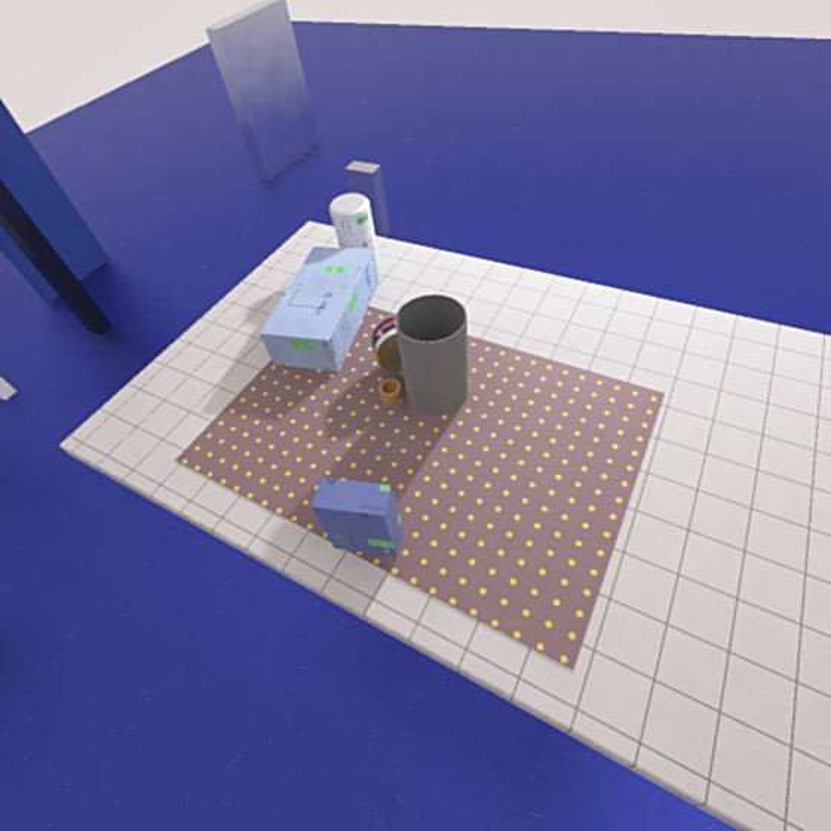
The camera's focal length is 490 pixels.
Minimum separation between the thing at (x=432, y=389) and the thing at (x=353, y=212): 27 cm
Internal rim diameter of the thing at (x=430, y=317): 8 cm
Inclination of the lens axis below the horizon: 51°
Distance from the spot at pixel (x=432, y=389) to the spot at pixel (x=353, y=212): 36 cm
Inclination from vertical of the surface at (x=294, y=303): 90°
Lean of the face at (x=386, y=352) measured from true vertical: 0°
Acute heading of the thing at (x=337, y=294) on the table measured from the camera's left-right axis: 76°
